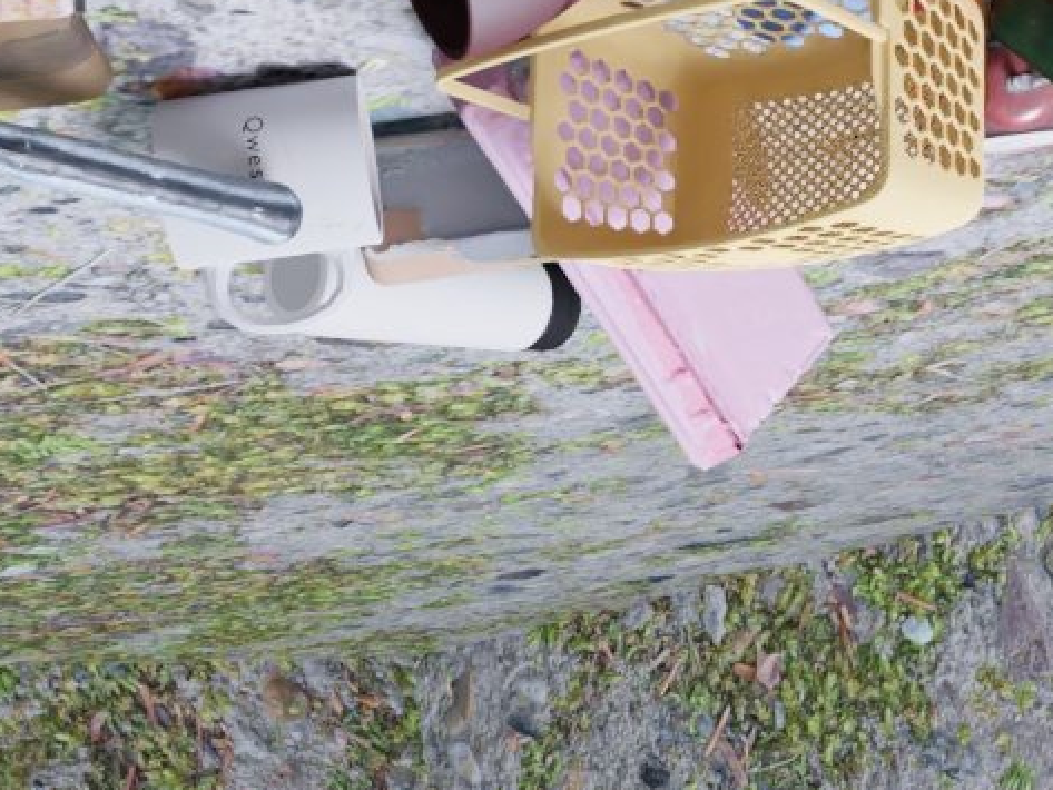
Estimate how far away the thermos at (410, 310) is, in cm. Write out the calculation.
Edges: (240, 300), (580, 320)
Real size across the line of sight ≈ 21.3 cm
Size in pixels = √((580 - 240)² + (320 - 300)²) = 341 px
Focal length ≈ 2040 px
Depth = focal length × real size / size in pixels = 2040 × 21.3 / 341 = 127.4 cm
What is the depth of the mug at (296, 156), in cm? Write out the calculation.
Edges: (267, 86), (267, 335)
Real size across the line of sight ≈ 12.1 cm
Size in pixels = 335 - 86 = 249 px
Depth = focal length × real size / size in pixels = 2040 × 12.1 / 249 = 99.1 cm
